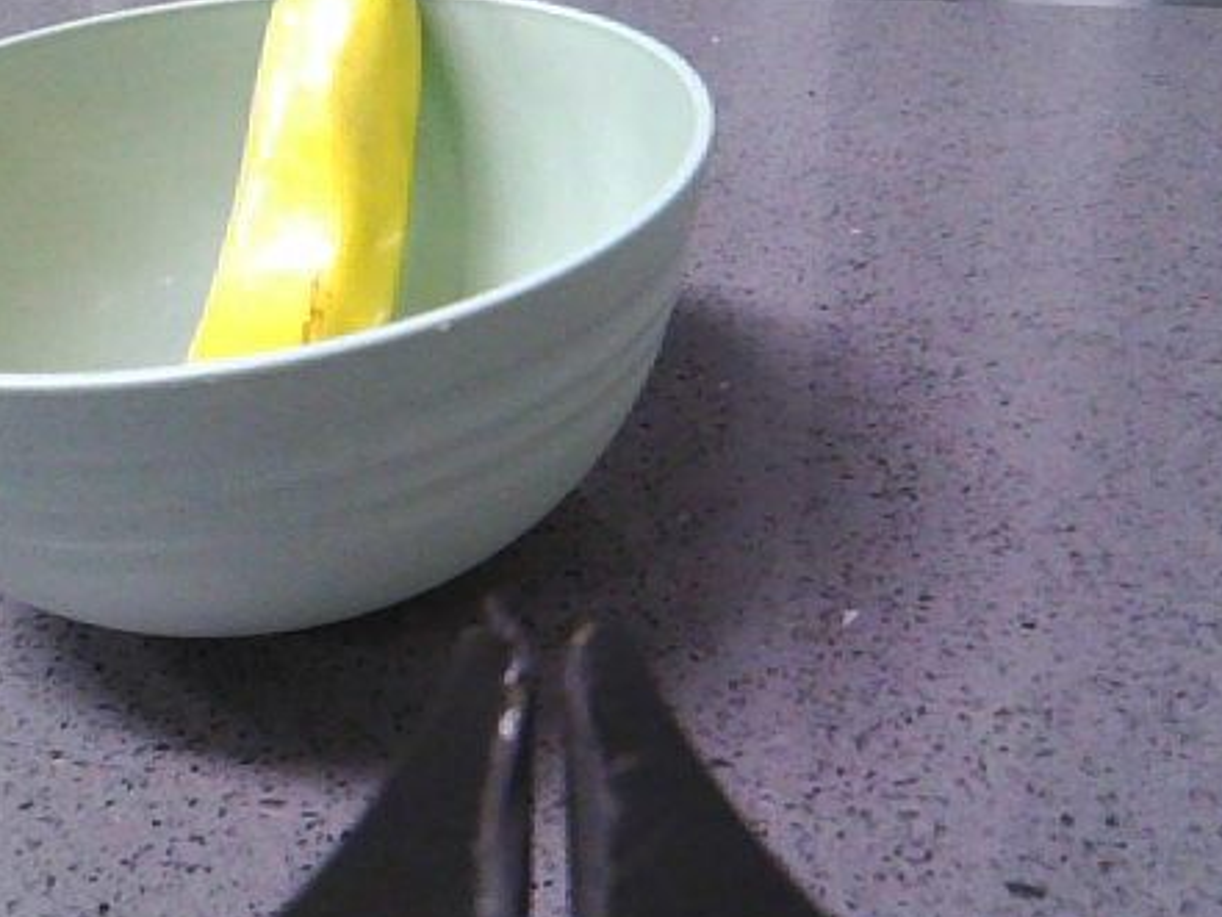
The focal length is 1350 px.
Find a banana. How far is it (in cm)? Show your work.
Pixel: (308, 270)
Opposite edges: (251, 127), (410, 166)
Size in pixels = sqrt((410 - 251)**2 + (166 - 127)**2) = 164 px
Actual size ~ 3.8 cm
Depth = focal length * actual size / size in pixels = 1350 * 3.8 / 164 = 31.3 cm
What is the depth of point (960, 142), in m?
0.49
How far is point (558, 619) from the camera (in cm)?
28.3
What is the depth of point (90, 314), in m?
0.35
